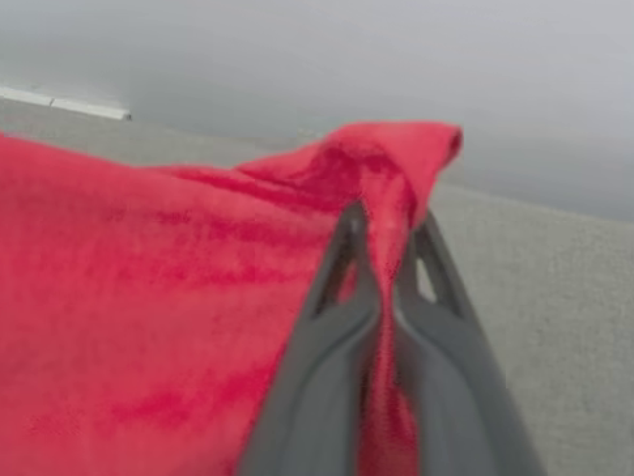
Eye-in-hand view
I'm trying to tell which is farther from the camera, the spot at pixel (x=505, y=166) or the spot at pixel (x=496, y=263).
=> the spot at pixel (x=505, y=166)
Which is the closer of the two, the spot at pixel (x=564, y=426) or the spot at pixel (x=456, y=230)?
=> the spot at pixel (x=564, y=426)
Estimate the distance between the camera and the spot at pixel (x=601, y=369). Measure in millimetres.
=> 314 millimeters
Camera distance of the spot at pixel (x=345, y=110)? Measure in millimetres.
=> 571 millimeters
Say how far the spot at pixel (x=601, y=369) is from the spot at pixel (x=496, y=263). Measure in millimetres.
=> 79 millimeters
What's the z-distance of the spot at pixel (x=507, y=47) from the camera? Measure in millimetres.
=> 464 millimeters
